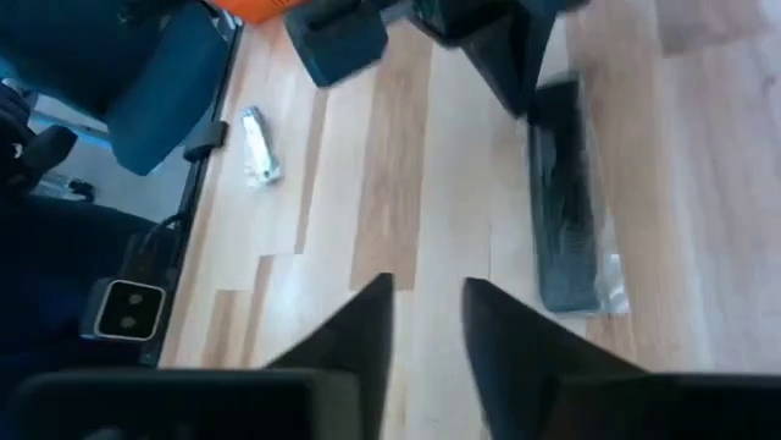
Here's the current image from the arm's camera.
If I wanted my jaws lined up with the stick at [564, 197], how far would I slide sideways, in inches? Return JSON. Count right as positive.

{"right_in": 3.0}

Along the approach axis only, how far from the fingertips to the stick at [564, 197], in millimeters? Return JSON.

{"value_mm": 94}

